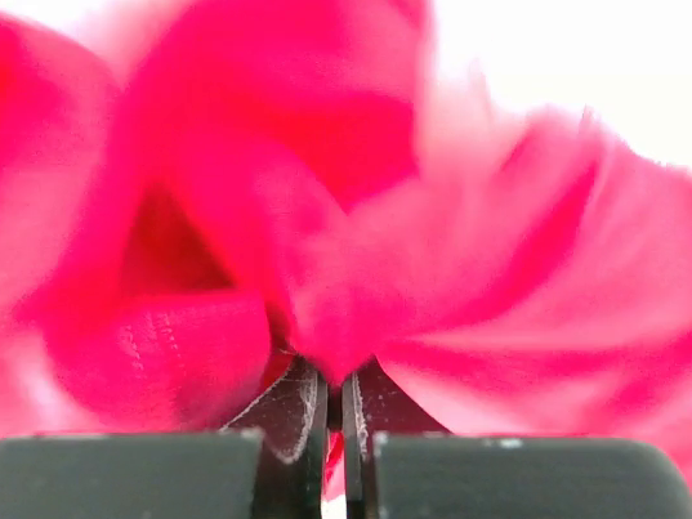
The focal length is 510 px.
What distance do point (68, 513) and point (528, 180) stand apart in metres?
0.148

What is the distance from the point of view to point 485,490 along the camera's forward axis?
1.25 inches

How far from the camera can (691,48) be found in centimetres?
14.4

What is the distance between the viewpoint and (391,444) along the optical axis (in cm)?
3.5

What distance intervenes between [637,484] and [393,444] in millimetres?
16

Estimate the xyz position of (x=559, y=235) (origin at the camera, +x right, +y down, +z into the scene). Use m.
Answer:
(0.065, -0.007, 0.153)

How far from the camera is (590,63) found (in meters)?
0.154

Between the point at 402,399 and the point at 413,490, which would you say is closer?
the point at 413,490

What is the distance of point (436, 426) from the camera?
79mm

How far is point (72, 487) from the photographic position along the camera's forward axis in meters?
0.032

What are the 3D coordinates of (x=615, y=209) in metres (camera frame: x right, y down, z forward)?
(0.083, -0.015, 0.154)

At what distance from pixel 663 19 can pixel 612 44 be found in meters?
0.013

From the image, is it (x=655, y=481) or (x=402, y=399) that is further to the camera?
(x=402, y=399)

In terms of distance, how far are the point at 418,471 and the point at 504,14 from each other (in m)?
0.163

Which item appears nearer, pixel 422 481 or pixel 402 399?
pixel 422 481

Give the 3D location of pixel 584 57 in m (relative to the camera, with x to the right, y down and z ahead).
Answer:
(0.073, -0.062, 0.155)

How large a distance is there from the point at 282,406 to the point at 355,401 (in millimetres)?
13

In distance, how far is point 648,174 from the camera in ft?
0.508

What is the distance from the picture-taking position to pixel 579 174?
154 millimetres

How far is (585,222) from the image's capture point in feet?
0.504
